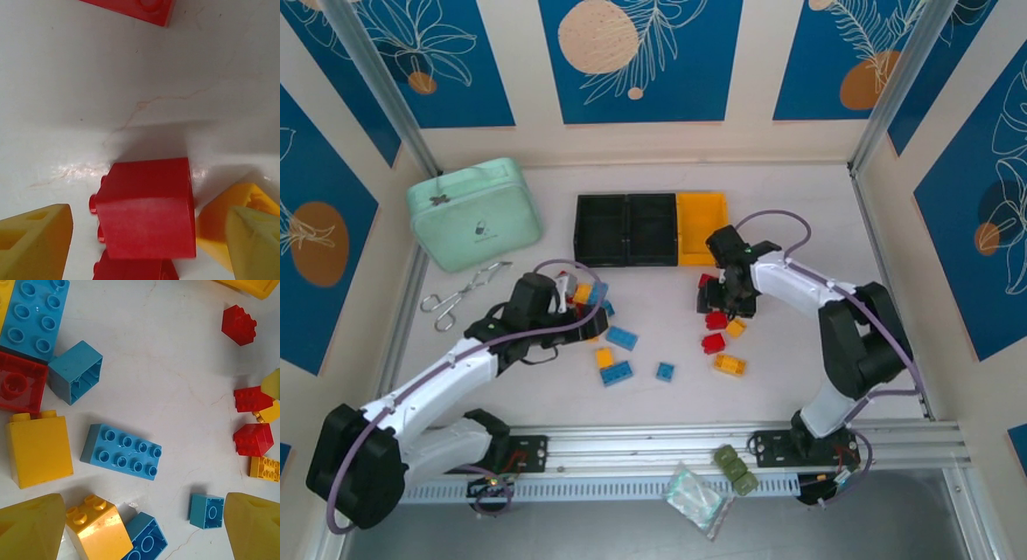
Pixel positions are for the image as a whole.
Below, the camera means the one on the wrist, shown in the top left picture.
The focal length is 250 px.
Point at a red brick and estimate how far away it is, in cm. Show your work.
Location: (144, 229)
Opposite edges: (138, 161), (146, 259)
Size in pixels = sqrt((146 - 138)^2 + (259 - 161)^2) = 98 px
Real size ≈ 4.3 cm
Depth = focal length * real size / size in pixels = 250 * 4.3 / 98 = 11.0 cm
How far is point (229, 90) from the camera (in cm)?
10.7
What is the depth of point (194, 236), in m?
0.109
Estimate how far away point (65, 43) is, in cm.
11.1
